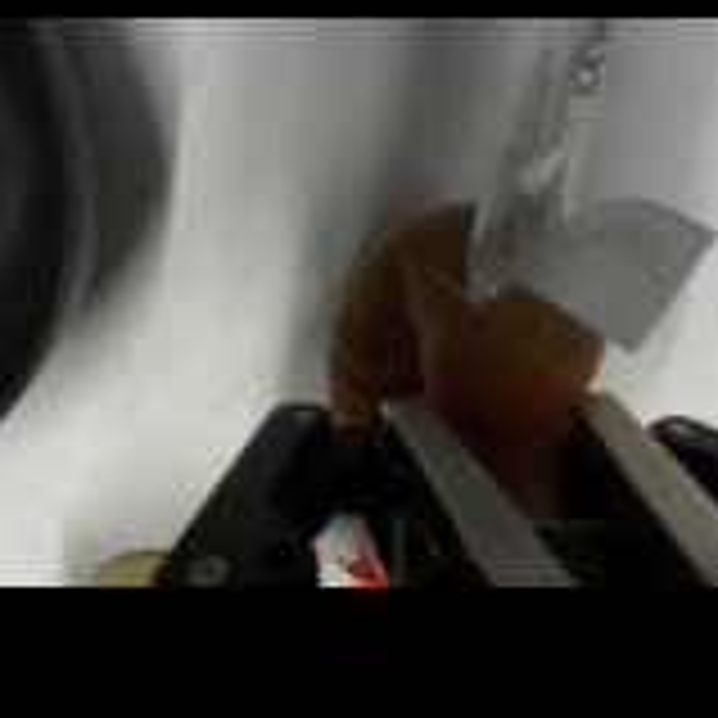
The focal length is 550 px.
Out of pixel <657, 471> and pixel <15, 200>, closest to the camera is pixel <657, 471>.
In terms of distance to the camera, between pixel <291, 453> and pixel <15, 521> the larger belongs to pixel <15, 521>.
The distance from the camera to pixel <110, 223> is 17.4 cm.
